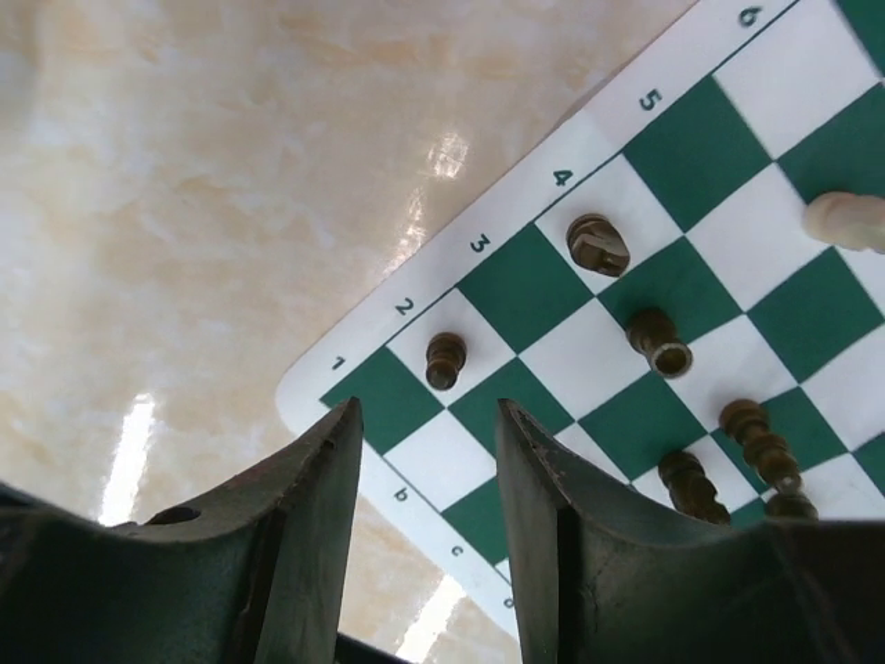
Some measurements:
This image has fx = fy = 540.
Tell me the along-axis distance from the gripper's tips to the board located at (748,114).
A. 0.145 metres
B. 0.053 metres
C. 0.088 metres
C

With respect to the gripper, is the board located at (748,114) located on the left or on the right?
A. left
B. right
B

